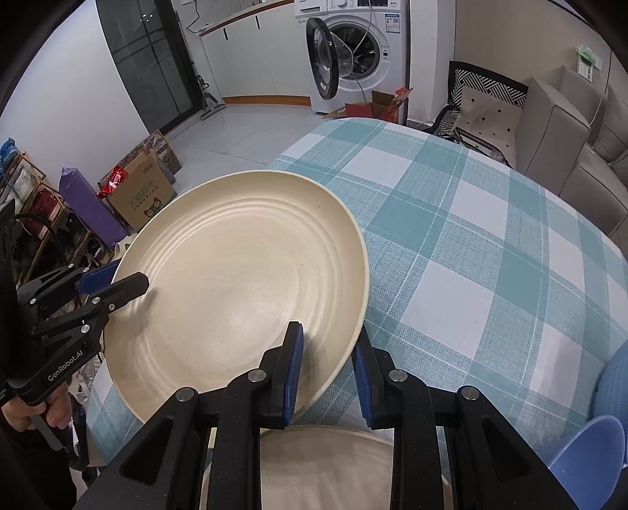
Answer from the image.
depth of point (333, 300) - 14 cm
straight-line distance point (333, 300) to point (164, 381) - 13 cm
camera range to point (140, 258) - 16 cm
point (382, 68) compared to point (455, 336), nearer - point (455, 336)
